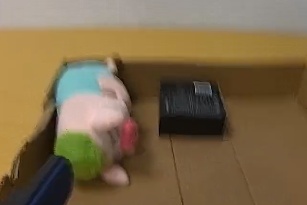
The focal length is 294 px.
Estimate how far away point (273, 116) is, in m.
0.514
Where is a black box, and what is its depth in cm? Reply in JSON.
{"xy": [192, 108], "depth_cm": 43.4}
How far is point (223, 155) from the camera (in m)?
0.408
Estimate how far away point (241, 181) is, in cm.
36.3
